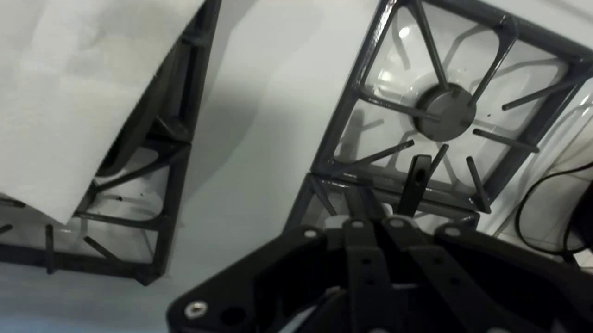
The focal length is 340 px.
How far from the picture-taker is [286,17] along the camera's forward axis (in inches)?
13.08

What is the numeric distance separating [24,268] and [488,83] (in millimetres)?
616

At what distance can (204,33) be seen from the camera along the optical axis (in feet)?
1.051

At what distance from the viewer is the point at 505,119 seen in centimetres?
41.1

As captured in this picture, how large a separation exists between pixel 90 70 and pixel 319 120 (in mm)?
225

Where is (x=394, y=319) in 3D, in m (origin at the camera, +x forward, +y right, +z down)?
(0.073, 0.021, 0.033)

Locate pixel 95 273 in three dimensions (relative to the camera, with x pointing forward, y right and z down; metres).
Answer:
(0.462, -0.275, 0.143)

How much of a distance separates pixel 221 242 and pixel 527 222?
441 mm

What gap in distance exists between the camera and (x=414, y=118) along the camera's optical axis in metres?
0.393

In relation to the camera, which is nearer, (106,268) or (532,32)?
(532,32)

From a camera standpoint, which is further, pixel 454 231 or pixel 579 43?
pixel 579 43

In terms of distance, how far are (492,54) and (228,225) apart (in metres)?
0.373

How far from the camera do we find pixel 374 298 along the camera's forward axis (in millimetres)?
82

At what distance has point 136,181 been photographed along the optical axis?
1.329ft

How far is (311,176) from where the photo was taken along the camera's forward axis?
416 mm

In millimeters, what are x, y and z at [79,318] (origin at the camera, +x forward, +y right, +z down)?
(476, -307, 211)

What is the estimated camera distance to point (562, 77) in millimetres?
390

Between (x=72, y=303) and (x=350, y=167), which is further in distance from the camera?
(x=72, y=303)

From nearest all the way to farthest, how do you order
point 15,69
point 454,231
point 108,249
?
1. point 454,231
2. point 15,69
3. point 108,249

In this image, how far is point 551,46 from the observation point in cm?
36.3

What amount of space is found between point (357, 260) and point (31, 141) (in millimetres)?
293

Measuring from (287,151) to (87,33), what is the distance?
0.740ft

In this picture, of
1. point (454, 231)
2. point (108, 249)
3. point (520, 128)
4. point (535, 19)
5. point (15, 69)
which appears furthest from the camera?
point (108, 249)
